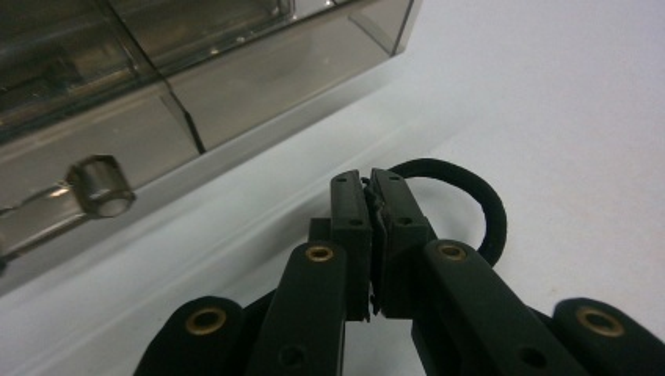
How far is the point at (156, 276) from me, looking through this camera? Measure in cm. Roughly is fine. Leave out the unit.

11

What's the distance to the point at (444, 271) from the camera position? Measure in cm. Roughly is fine. Leave out the unit.

7

Guess how far the point at (283, 18) is from the lens. Measure in cm. Roughly is fine. Leave out the unit.

17

Which of the two, the point at (436, 91) or the point at (171, 210), is further from the camera?

point at (436, 91)

What margin of depth does the point at (598, 104) have over the point at (422, 325)? Measure in cm. Roughly is fine. Leave out the unit.

9

What is the true 3D distance from the point at (156, 276) to the point at (444, 271)? Measure in cm. Roughly is fine. Leave out the unit.

9

Between the point at (283, 18) and the point at (436, 91), what's the distance? Measure in cm. Roughly is fine. Leave out the unit.

8

In three-dimensional space, how far apart are the point at (171, 210) and the point at (598, 104)? Measure in cm. Roughly is fine. Leave out the unit.

20

